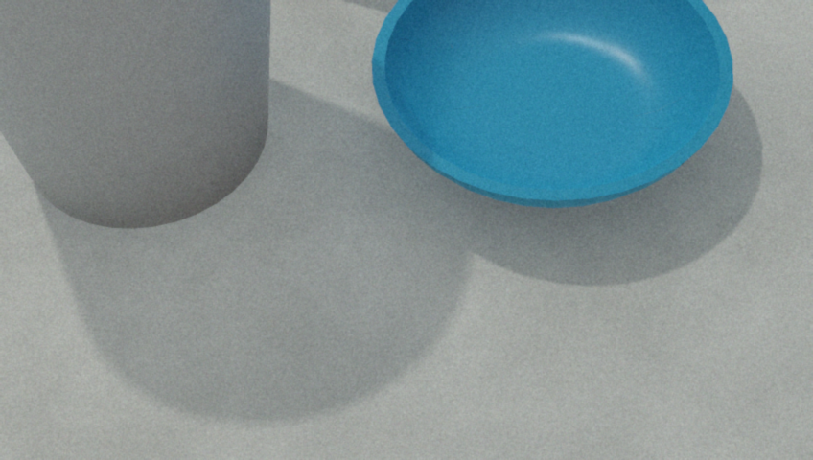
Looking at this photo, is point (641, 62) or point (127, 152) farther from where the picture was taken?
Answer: Point (641, 62).
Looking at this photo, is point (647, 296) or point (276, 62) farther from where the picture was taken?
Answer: Point (276, 62).
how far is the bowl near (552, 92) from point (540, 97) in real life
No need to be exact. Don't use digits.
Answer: Three millimetres.
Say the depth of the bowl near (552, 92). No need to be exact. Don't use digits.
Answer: Three hundred thirty-eight millimetres.
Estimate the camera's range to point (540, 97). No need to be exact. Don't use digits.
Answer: Three hundred thirty-seven millimetres.
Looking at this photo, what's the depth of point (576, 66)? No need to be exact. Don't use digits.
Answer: Three hundred forty-two millimetres.
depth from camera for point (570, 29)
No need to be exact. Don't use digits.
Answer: Three hundred forty-nine millimetres.
